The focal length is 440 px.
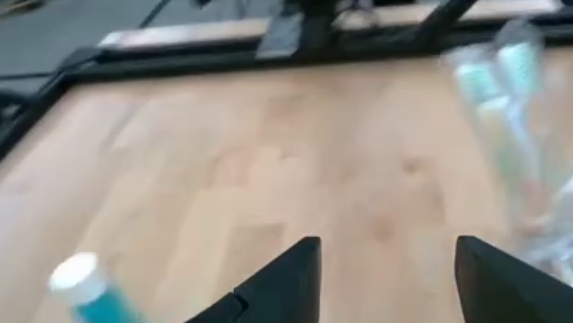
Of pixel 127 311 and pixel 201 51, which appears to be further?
pixel 201 51

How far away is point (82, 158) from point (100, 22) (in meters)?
3.235

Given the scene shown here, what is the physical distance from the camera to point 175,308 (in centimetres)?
34.9

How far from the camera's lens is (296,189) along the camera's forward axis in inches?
16.89

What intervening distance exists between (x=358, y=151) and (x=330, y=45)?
208 mm

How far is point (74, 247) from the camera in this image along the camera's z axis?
0.423m

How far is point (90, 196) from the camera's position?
0.477 meters

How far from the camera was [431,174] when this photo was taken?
0.409 meters

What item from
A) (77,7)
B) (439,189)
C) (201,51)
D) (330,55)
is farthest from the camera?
(77,7)

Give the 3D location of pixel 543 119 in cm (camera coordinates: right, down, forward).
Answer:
(27.3, -4.5, 44.0)

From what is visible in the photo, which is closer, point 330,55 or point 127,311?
point 127,311

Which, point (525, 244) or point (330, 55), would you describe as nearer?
point (525, 244)

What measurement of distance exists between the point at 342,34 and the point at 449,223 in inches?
13.90

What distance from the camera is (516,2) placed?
64.9 cm

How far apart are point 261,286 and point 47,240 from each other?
0.423m

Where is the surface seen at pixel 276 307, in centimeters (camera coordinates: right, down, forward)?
(-0.1, 2.3, 6.9)

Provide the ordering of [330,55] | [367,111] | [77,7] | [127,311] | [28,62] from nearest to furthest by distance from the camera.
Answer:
1. [127,311]
2. [367,111]
3. [330,55]
4. [28,62]
5. [77,7]

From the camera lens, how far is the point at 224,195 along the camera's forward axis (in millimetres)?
441

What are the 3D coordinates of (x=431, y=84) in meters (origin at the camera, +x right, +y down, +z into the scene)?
(0.179, -0.095, 0.529)

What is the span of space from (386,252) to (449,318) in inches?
2.90

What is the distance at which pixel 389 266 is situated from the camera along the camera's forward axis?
1.112 ft

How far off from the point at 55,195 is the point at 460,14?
20.00 inches

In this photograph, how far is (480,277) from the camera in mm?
83
